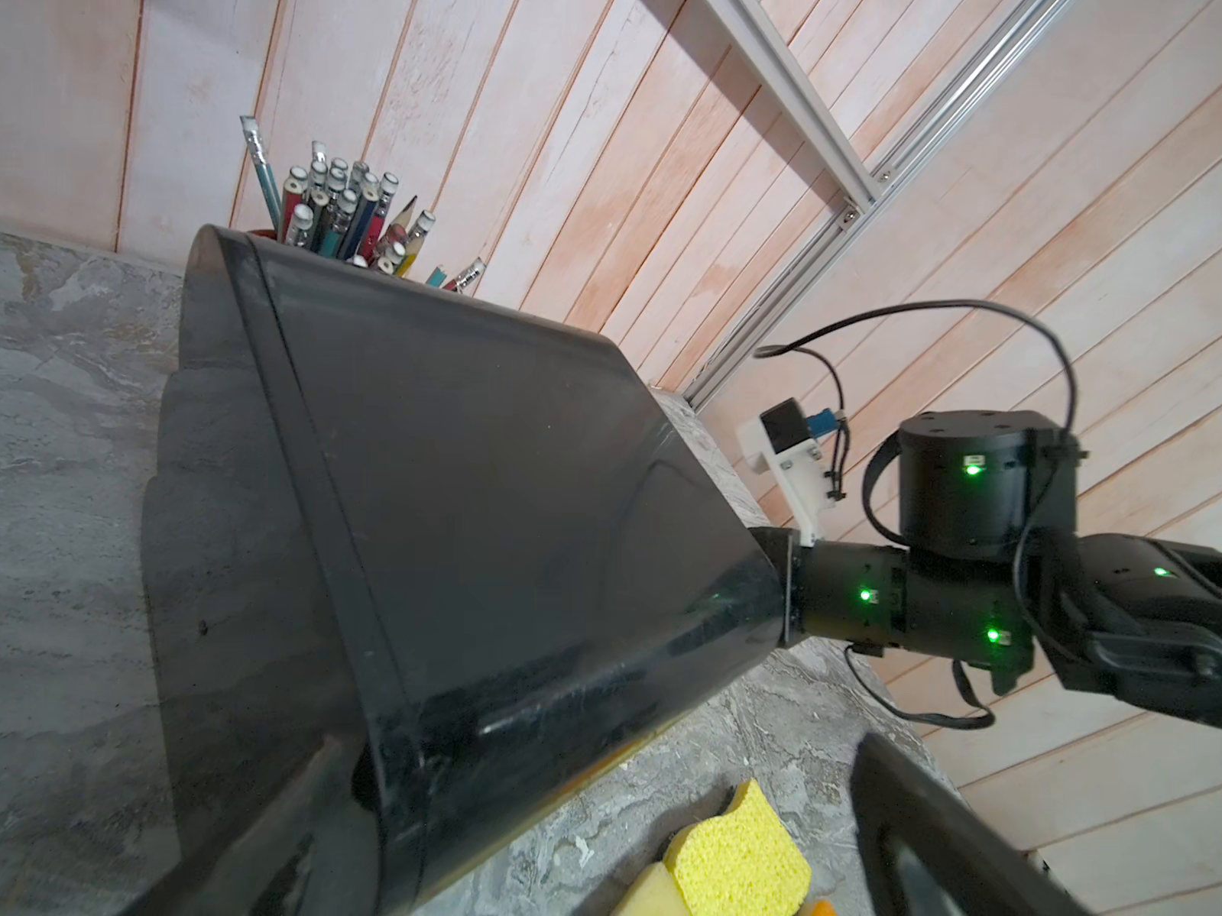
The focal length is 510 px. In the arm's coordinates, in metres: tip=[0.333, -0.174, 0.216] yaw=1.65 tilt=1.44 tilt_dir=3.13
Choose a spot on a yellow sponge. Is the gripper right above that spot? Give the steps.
Yellow sponge: pixel (740, 869)
Spot straight below the gripper: (509, 831)
Offset right in the image ≈ 0.226 m
Offset up in the image ≈ 0.071 m (measured in the arm's xy plane; from this camera angle, the point appears below the landing spot)
Image right, in the arm's axes = (cos(yaw), sin(yaw)) = (cos(1.65), sin(1.65)) = (-0.079, 0.997)
Image up, in the arm's axes = (-sin(yaw), cos(yaw)) = (-0.997, -0.079)
Move = offset right · image right + offset up · image up = 0.226 · (-0.079, 0.997) + 0.071 · (-0.997, -0.079) = (-0.089, 0.220) m
Goal = tip + move = (0.333, -0.174) + (-0.089, 0.220) = (0.244, 0.046) m
Length of the move = √((-0.089)² + 0.220²) = 0.237 m
Lined up (within 0.02 m)? 0.237 ≥ 0.02, so no
